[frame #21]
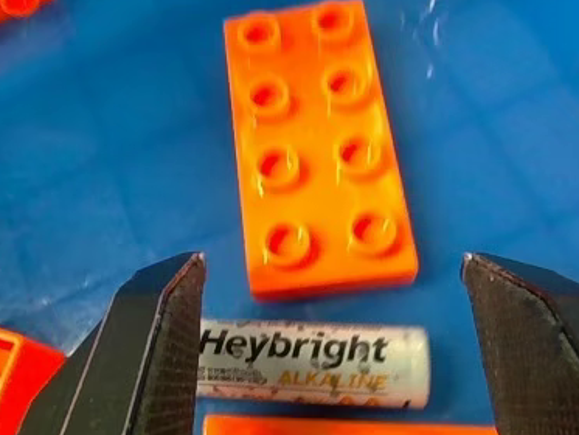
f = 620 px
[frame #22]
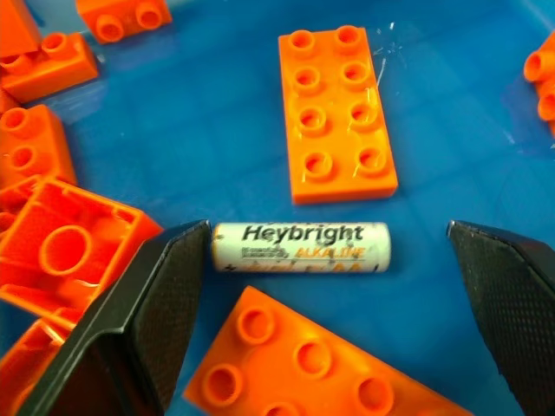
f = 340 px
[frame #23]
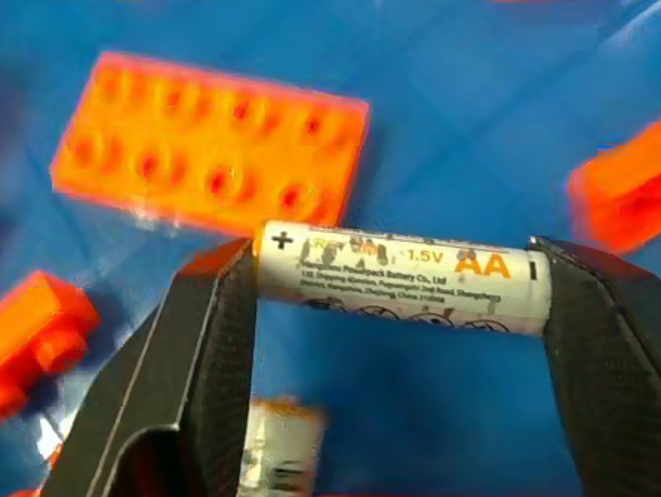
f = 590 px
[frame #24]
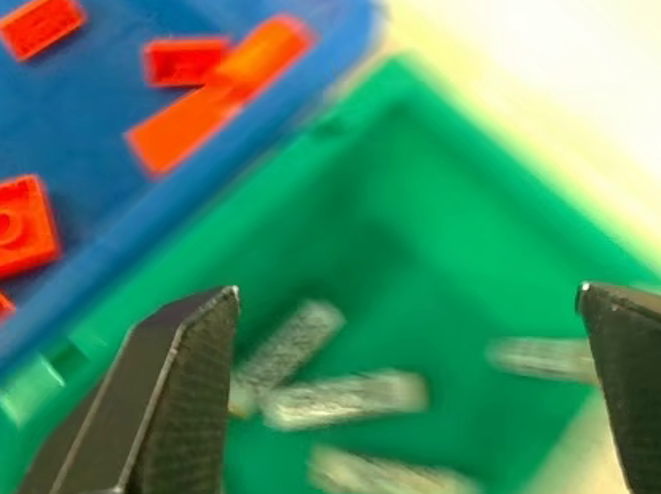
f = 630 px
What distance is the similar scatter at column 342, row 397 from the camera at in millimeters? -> 213
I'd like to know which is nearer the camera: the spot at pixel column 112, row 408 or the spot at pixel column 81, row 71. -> spot at pixel column 112, row 408
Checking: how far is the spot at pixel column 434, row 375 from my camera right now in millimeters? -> 220
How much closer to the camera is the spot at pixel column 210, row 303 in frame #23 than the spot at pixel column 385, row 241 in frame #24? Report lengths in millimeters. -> 156
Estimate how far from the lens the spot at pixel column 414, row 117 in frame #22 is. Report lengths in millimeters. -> 119
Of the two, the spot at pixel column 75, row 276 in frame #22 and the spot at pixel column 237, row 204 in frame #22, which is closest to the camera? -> spot at pixel column 75, row 276 in frame #22
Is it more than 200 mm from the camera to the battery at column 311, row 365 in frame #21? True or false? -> false
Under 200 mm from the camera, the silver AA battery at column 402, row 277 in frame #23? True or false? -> true
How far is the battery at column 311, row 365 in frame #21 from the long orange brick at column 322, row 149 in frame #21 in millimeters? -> 44
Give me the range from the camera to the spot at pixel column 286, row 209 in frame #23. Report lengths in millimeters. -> 118
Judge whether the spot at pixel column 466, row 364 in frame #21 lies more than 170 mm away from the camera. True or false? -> false
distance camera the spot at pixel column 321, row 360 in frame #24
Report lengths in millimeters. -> 219
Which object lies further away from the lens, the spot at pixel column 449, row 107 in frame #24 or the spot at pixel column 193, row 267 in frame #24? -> spot at pixel column 449, row 107 in frame #24
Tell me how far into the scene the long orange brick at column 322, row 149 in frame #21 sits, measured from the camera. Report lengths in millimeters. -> 127
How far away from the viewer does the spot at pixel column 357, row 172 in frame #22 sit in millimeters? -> 102
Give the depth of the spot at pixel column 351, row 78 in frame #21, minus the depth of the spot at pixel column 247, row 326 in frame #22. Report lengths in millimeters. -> 46
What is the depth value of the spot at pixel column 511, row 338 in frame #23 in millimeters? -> 113
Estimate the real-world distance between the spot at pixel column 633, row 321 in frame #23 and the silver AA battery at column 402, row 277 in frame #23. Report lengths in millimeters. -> 35
